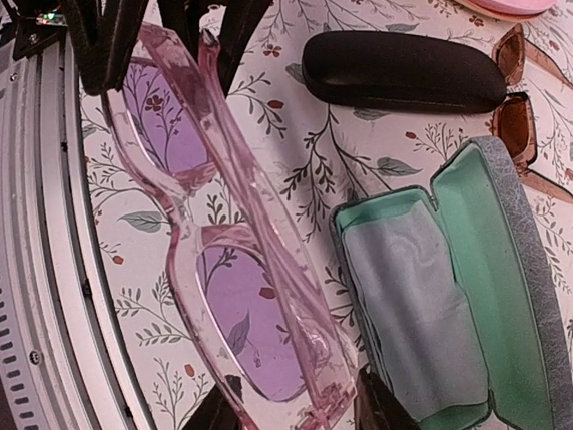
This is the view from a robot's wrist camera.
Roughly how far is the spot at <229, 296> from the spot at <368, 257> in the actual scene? approx 0.134 m
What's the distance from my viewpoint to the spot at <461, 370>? 0.175 m or so.
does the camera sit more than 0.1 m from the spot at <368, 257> yes
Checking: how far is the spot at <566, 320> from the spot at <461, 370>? I get 0.110 m.
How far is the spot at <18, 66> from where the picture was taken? 0.264 m, roughly.
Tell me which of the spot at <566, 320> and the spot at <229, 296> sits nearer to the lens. The closer one is the spot at <229, 296>.
